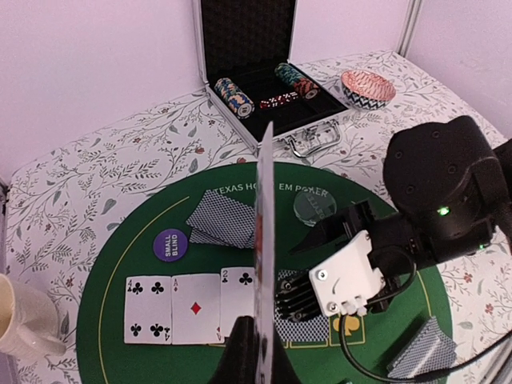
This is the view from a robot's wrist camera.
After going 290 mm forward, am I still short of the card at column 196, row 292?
no

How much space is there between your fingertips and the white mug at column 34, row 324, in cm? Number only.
29.8

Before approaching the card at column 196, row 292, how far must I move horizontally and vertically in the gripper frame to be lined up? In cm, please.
6.8 left; 15.1 down

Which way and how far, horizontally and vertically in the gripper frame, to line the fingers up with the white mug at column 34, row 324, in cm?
25.2 left; 14.6 down

